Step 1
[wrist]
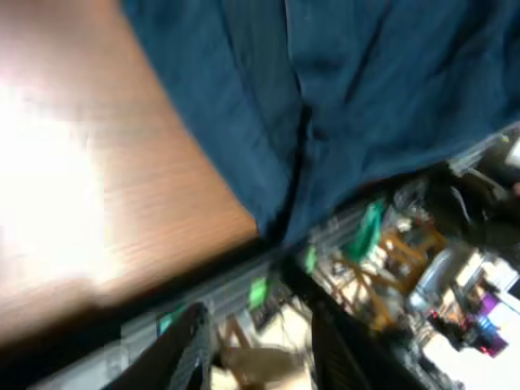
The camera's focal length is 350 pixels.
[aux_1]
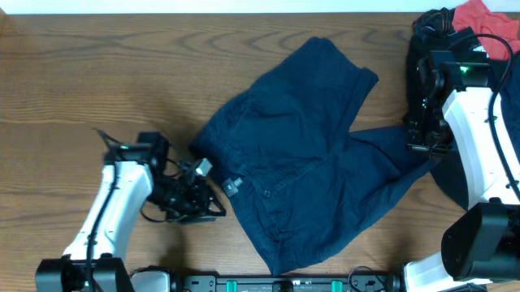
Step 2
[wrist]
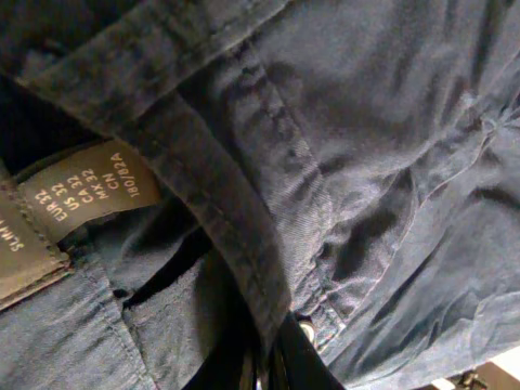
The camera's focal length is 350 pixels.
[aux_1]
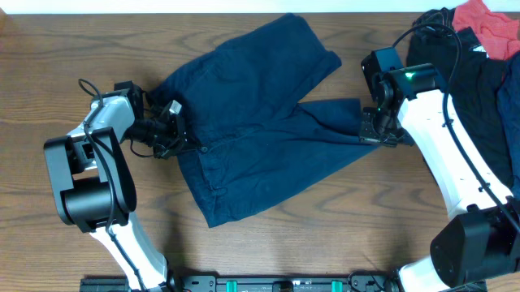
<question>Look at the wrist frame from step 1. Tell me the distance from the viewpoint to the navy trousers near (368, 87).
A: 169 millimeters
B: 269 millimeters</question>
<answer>B</answer>
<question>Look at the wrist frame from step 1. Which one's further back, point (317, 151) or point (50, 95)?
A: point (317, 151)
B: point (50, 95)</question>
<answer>A</answer>
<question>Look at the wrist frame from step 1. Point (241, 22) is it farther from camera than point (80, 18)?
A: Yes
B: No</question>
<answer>A</answer>
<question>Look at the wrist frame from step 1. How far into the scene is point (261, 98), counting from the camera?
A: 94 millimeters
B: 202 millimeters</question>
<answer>B</answer>
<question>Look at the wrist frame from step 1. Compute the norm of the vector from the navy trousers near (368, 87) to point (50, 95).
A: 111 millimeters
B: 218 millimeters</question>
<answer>B</answer>
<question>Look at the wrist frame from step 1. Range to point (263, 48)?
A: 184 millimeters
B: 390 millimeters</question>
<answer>A</answer>
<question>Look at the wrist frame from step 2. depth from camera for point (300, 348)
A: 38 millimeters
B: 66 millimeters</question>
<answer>B</answer>
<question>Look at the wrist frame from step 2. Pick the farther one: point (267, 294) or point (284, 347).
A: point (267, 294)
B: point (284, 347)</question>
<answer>A</answer>
